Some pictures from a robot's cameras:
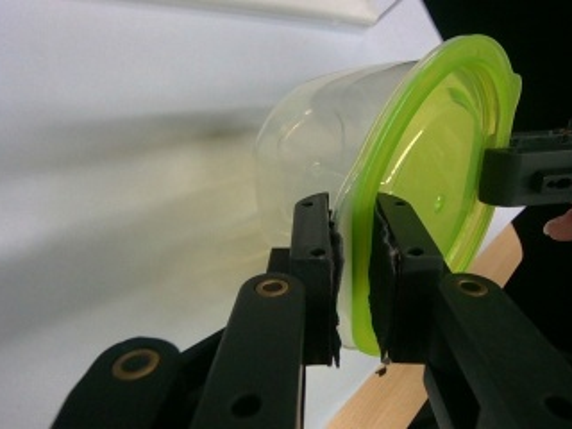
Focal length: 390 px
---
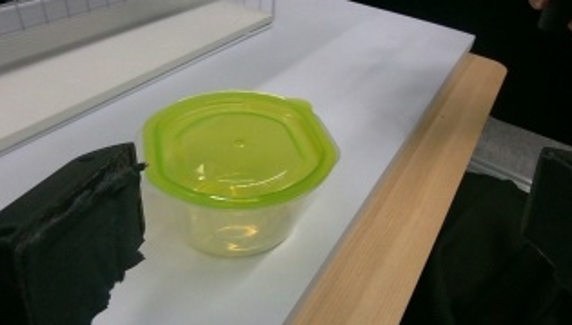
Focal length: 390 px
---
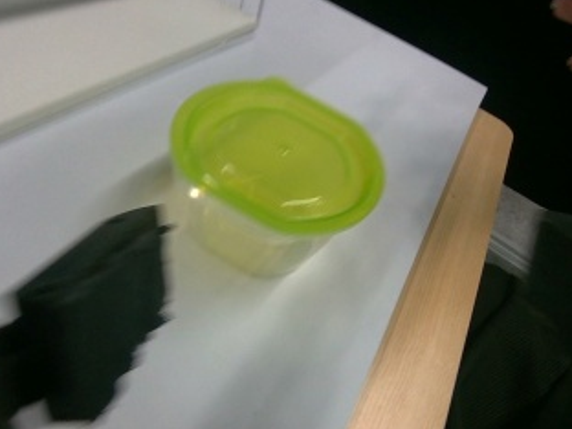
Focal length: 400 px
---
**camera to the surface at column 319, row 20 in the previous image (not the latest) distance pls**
53.6 cm

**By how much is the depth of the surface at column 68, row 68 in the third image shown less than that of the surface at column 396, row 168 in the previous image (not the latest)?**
7.1 cm

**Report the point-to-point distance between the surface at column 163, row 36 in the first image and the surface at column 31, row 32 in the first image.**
6.0 cm

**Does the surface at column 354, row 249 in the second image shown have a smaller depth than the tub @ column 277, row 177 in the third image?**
no

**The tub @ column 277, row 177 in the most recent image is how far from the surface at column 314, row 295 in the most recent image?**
7.2 cm

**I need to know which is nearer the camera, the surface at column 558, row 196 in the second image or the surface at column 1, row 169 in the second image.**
the surface at column 558, row 196 in the second image

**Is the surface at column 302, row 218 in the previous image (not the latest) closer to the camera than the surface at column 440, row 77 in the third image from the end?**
no

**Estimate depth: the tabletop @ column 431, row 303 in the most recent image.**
25.8 cm

